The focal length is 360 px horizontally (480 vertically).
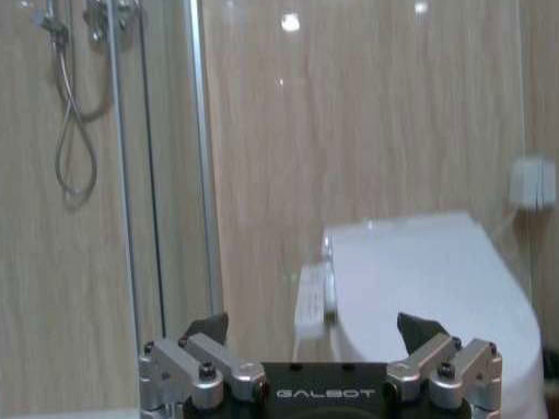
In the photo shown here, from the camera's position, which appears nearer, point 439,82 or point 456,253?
point 456,253

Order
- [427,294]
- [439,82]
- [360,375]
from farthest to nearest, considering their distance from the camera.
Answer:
1. [439,82]
2. [427,294]
3. [360,375]

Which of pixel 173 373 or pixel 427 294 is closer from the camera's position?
pixel 173 373

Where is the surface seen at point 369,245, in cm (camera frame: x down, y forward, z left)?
(6.7, 88.5, -22.7)

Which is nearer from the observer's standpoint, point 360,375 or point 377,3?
point 360,375

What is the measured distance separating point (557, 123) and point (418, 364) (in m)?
1.154

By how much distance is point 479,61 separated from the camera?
1.158 meters

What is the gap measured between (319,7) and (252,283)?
2.473ft

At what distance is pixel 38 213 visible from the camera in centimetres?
130.4

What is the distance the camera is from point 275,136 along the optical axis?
4.042 feet

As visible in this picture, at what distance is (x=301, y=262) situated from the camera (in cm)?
122.8

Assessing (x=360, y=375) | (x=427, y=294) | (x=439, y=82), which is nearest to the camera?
(x=360, y=375)

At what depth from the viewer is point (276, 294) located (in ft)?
4.062

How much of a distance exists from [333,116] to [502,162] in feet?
1.912

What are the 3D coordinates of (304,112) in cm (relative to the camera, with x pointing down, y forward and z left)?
(-25.4, 122.1, -9.0)

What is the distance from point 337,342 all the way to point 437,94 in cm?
79.3

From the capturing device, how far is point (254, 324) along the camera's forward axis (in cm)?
124.6

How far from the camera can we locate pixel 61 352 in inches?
51.28

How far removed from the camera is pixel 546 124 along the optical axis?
103.3 cm

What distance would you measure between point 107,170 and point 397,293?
3.419ft

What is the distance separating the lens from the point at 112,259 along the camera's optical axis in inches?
50.41

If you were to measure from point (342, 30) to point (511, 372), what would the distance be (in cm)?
95.1

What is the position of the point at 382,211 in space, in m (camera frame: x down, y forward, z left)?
(0.004, 1.198, -0.354)
